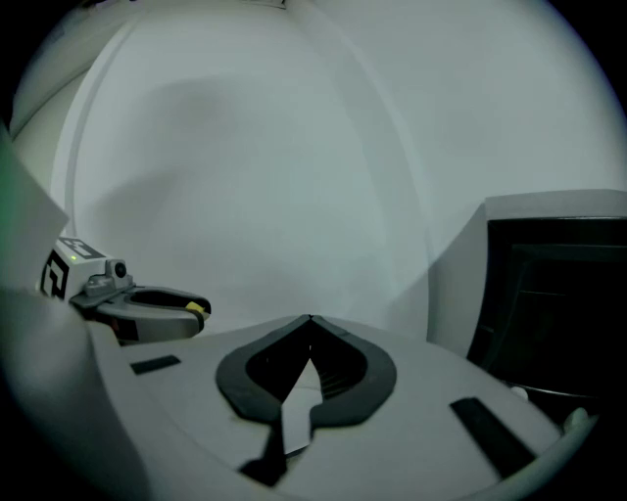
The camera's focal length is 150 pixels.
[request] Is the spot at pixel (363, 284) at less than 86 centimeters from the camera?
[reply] Yes.
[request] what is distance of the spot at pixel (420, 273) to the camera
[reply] Approximately 41.6 centimeters.
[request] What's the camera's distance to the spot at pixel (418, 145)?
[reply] Approximately 34.4 centimeters.
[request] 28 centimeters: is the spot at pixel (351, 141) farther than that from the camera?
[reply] Yes.
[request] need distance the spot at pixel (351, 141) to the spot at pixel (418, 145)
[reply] Approximately 22.6 centimeters.
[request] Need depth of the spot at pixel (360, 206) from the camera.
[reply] Approximately 46.8 centimeters.
